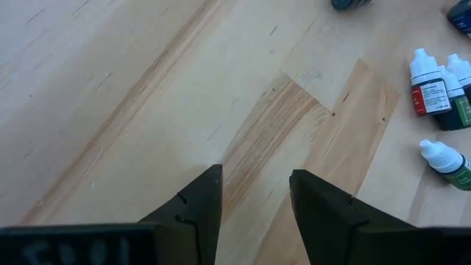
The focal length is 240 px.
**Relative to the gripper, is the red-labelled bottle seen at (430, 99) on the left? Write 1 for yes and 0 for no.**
0

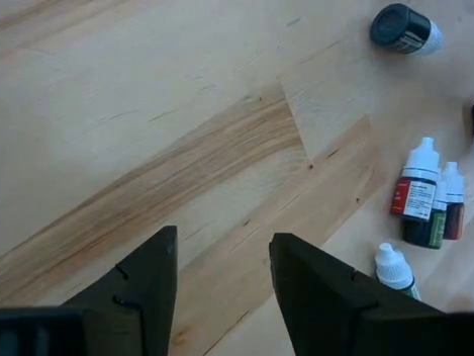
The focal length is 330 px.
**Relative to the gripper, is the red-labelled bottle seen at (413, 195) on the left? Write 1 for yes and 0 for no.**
0

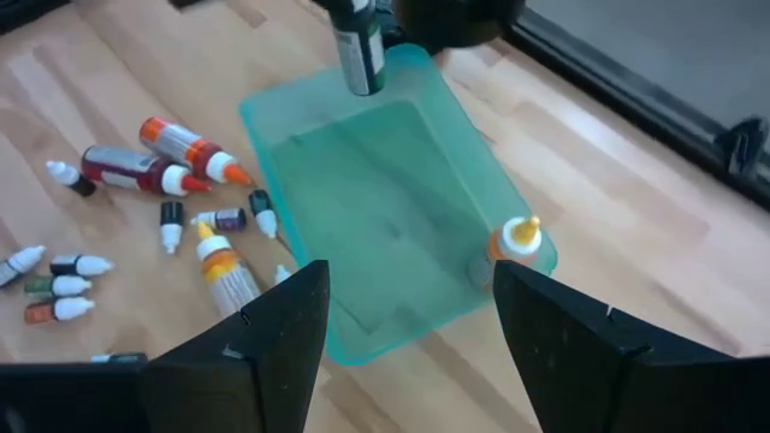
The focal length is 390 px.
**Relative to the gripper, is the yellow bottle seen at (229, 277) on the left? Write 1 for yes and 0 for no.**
1

